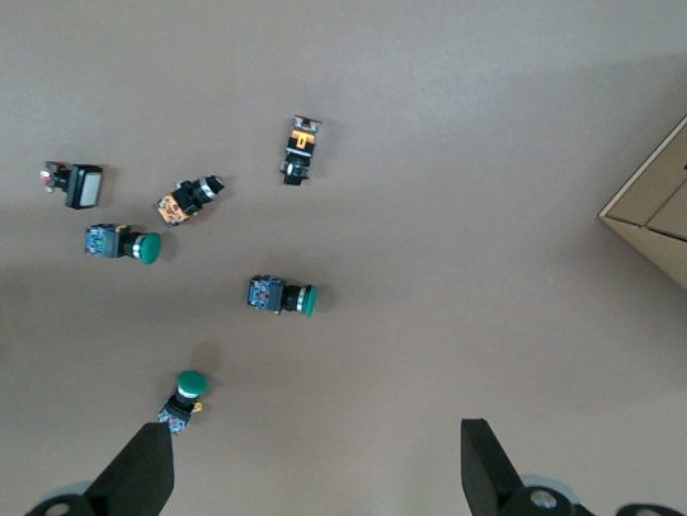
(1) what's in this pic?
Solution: A wrist-camera view of several small switch-like parts, some with green caps, scattered on a plain grey surface with dark gripper fingers at the bottom edge.
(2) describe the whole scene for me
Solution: Six small dark components lie spread over a smooth grey surface, mostly on the left and toward the middle. Two black gripper fingers reach in from the bottom, and the corner of a tan box-like object shows at the right edge. Soft shadows fall next to the parts.
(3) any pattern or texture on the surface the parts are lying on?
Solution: No obvious pattern, it's a plain, mostly smooth grey.
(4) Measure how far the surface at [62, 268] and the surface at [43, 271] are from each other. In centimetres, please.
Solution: 2.5cm
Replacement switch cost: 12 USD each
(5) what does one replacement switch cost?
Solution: A replacement switch costs 12 USD.
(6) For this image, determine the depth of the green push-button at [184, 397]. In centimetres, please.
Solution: 61.7cm
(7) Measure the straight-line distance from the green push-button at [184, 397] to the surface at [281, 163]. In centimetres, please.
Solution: 31.4cm
